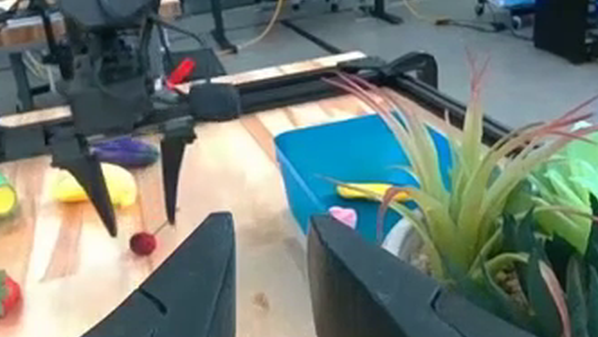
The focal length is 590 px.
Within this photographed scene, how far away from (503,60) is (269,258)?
126.00 inches

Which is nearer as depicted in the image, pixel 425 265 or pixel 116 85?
pixel 425 265

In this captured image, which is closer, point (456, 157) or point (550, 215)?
point (550, 215)

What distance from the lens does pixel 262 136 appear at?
68.3 cm

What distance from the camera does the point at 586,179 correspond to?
20.7 cm

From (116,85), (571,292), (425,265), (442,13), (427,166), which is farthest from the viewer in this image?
(442,13)

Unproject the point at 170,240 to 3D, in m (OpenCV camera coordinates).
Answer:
(-0.111, 0.061, 0.497)

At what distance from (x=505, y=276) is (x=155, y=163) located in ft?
1.621

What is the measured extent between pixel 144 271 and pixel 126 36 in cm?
18.6

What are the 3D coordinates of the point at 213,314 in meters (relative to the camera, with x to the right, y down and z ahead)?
(-0.010, 0.017, 0.070)

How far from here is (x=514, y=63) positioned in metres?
3.300

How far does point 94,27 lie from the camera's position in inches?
14.15

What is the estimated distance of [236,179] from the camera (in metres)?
0.588

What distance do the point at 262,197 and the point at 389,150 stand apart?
12.4 centimetres

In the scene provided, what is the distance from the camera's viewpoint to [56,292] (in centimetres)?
44.0

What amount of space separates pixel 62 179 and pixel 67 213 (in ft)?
0.164

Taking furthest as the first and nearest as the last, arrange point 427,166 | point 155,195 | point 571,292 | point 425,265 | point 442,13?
point 442,13 > point 155,195 > point 425,265 > point 427,166 > point 571,292

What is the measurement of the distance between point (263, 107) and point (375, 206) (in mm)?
284

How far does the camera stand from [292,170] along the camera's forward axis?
0.463 metres

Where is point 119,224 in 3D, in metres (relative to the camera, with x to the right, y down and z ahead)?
(-0.165, 0.051, 0.528)

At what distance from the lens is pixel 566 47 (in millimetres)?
3286

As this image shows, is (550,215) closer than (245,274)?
Yes

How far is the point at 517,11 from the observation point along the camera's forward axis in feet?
12.348
